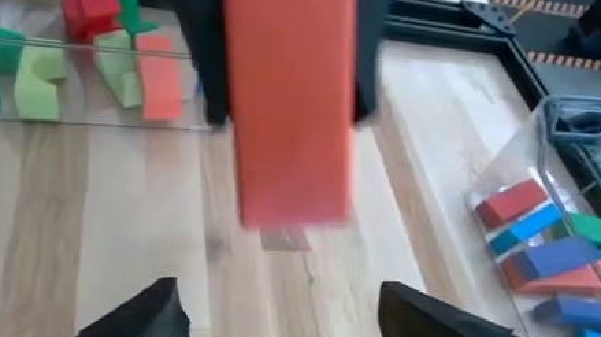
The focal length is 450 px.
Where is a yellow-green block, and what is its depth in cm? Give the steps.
Pixel: (41, 62)
Opposite edges: (34, 120), (45, 47)
Span in pixels = √((45 - 34)² + (120 - 47)²) = 74 px
Actual span ≈ 6.0 cm
Distance = focal length · actual span / span in pixels = 450 · 6.0 / 74 = 36.5 cm
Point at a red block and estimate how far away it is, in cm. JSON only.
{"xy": [507, 204], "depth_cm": 39.9}
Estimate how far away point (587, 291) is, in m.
0.364
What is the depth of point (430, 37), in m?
0.550
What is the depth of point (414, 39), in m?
0.547
